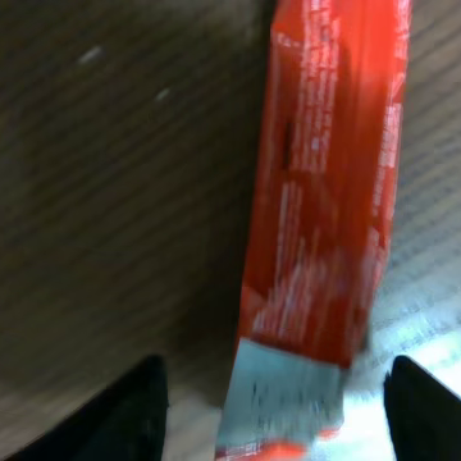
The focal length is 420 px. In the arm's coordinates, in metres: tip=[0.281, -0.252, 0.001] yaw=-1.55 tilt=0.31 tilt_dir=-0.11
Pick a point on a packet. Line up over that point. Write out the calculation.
Packet: pixel (337, 68)
Spot straight below the gripper: (269, 378)
Error right in the image ≈ 0.012 m
Error up in the image ≈ 0.068 m
Image right, in the arm's axes = (cos(yaw), sin(yaw)) = (cos(-1.55), sin(-1.55)) = (0.021, -1.000)
Image up, in the arm's axes = (-sin(yaw), cos(yaw)) = (1.000, 0.021)
Move = error right × image right + error up × image up = 0.012 × (0.021, -1.000) + 0.068 × (1.000, 0.021) = (0.068, -0.011) m
Goal = tip + move = (0.281, -0.252) + (0.068, -0.011) = (0.349, -0.263) m
Distance to move = √(0.068² + (-0.011)²) = 0.069 m
Lined up to begin with (within 0.02 m)? 0.069 ≥ 0.02, so no
